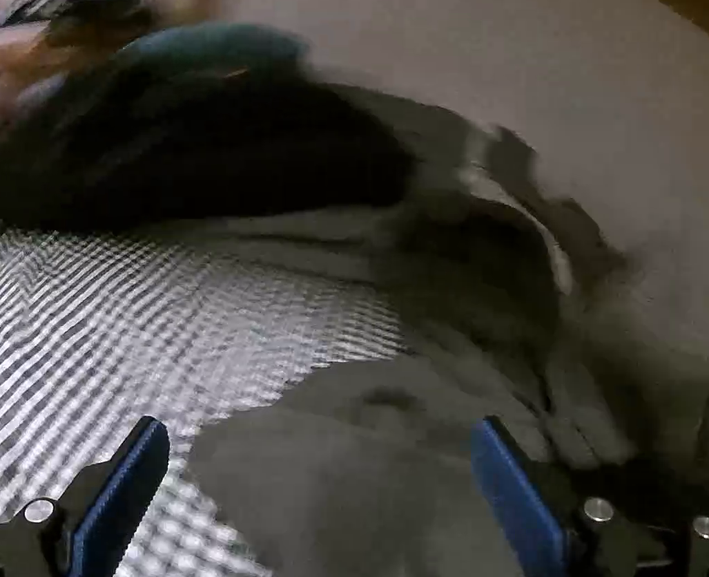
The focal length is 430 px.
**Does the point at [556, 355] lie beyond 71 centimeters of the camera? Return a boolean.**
false

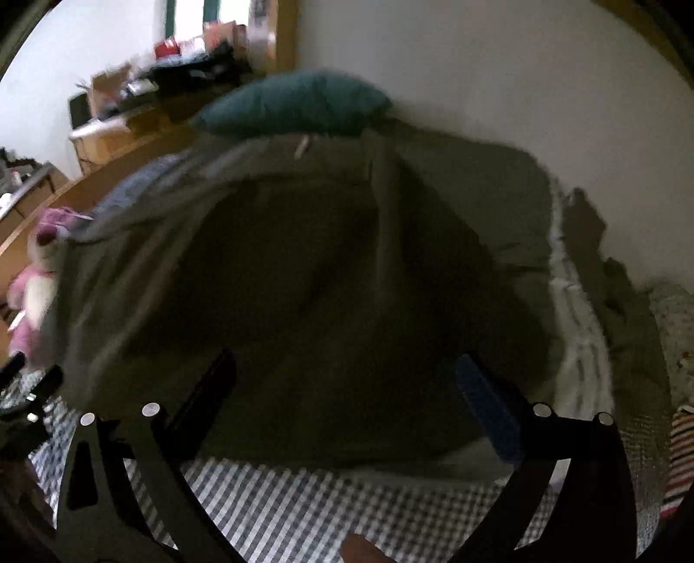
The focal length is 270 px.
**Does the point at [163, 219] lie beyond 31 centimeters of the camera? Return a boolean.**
false

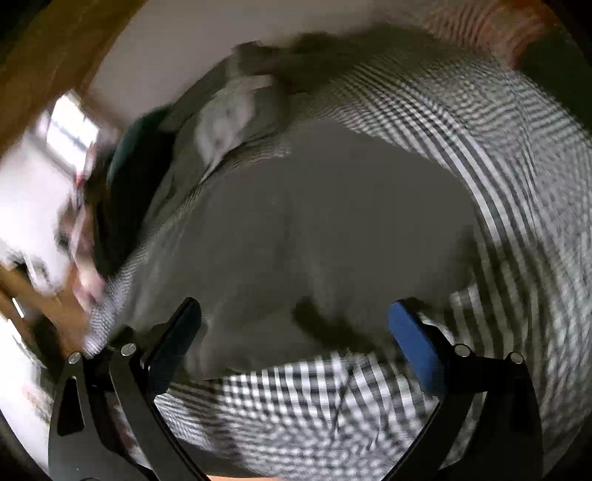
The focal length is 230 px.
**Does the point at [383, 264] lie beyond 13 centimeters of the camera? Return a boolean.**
true

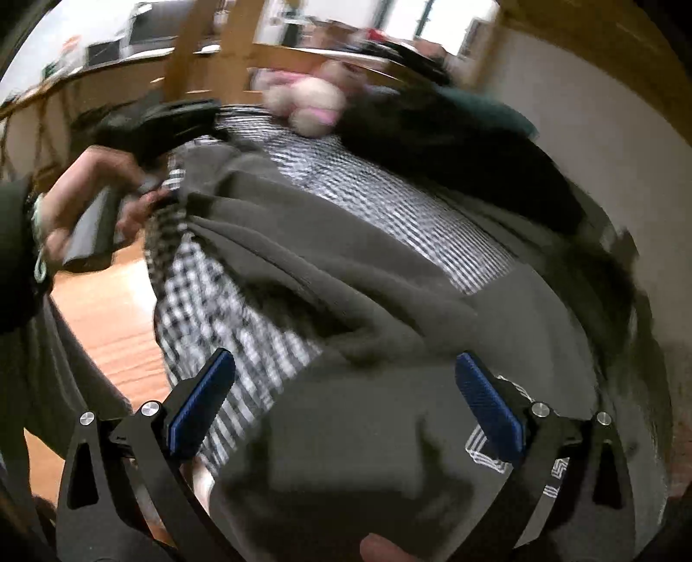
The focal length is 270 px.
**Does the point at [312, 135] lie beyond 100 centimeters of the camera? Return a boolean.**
false

